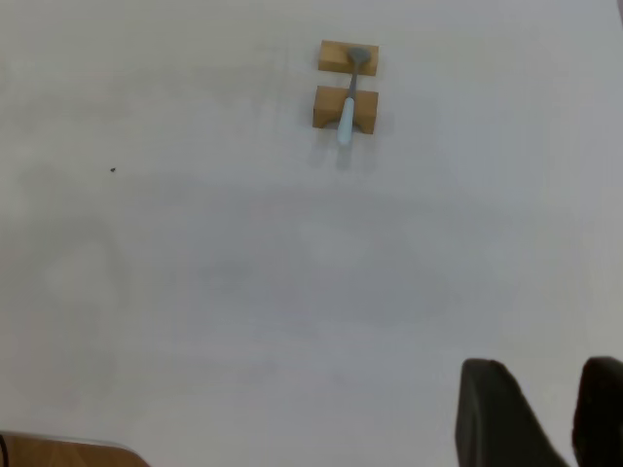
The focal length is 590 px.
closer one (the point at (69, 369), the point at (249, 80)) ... point at (69, 369)
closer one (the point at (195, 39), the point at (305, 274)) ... point at (305, 274)
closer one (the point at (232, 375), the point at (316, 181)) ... point at (232, 375)
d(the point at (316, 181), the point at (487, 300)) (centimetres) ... 18.6
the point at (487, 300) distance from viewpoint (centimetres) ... 50.4
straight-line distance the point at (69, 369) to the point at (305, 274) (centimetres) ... 20.1
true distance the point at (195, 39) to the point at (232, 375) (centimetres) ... 36.7
